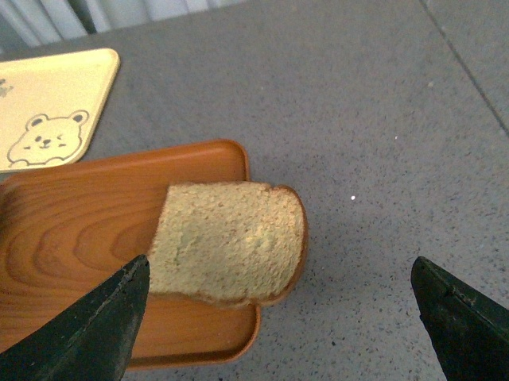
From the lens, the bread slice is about 0.26 metres away.
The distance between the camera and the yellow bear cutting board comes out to 0.45 metres.
